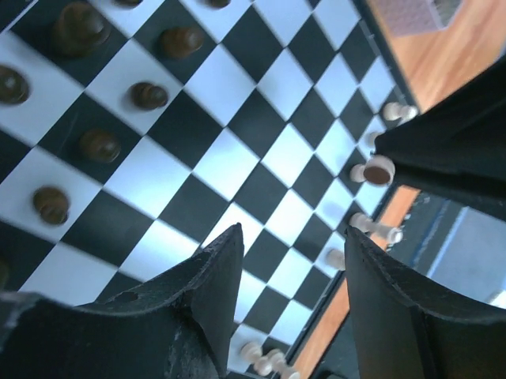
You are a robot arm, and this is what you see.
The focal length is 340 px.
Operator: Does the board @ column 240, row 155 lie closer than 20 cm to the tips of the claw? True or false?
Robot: true
